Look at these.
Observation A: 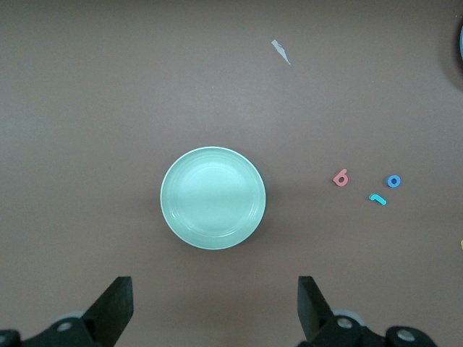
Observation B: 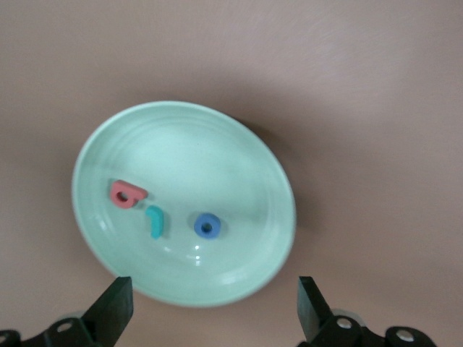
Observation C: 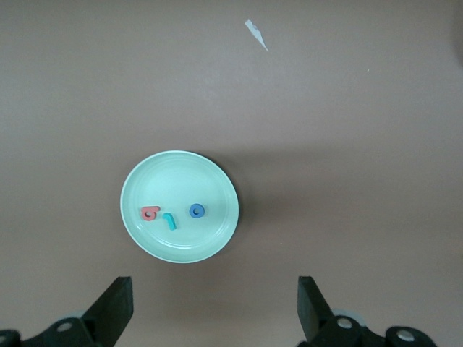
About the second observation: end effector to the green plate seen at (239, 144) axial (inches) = 3
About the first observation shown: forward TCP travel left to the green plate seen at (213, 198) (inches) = 15
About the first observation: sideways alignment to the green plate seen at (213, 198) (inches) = 1 left
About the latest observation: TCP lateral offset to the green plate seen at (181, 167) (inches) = 3 left
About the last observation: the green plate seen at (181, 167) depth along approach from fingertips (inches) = 12
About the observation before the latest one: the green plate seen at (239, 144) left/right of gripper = right
